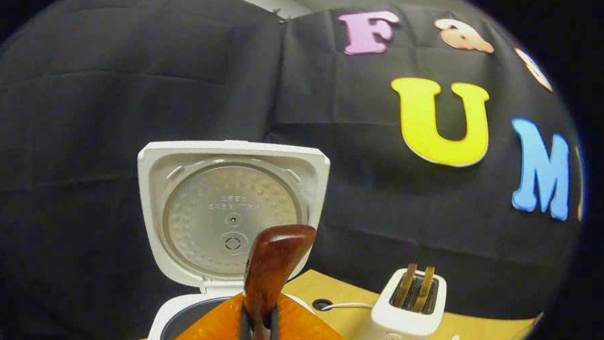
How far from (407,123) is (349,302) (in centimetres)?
64.7

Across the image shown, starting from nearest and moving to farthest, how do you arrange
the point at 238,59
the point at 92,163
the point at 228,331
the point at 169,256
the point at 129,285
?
the point at 228,331 < the point at 169,256 < the point at 92,163 < the point at 129,285 < the point at 238,59

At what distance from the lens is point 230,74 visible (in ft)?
3.023

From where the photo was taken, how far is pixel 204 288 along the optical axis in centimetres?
34.9

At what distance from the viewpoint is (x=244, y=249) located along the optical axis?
0.390 m

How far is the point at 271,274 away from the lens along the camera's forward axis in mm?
89

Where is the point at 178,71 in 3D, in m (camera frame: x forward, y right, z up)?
(0.718, -0.475, 0.489)

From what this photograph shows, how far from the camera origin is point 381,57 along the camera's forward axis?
741 mm

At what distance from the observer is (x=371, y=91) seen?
759 millimetres

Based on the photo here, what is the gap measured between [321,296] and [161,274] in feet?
2.195

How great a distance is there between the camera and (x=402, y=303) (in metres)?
0.280

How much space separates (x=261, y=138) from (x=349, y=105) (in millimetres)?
480

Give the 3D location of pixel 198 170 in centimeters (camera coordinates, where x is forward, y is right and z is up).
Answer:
(31.4, -15.8, 0.3)

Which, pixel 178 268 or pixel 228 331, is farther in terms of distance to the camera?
pixel 178 268

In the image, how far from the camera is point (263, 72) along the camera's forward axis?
1.081 metres

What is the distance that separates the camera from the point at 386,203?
0.696 m

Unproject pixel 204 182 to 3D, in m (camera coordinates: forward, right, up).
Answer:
(0.327, -0.156, -0.020)

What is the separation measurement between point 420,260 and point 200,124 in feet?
3.324

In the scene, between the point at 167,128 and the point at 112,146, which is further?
the point at 167,128

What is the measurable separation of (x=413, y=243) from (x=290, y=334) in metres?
0.692

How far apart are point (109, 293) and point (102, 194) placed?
0.483m

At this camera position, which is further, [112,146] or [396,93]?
[396,93]

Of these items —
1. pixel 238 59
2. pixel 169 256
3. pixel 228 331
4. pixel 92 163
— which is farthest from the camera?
pixel 238 59
